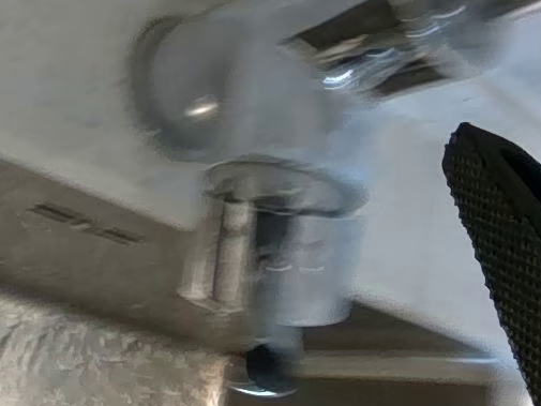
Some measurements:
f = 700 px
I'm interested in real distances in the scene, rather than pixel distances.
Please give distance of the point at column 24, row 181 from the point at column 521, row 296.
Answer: The distance separating the point at column 24, row 181 and the point at column 521, row 296 is roughly 175 mm.
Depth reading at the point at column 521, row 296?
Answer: From the lens, the point at column 521, row 296 is about 106 mm away.
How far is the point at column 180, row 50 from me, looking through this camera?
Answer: Looking through the camera, the point at column 180, row 50 is about 237 mm away.
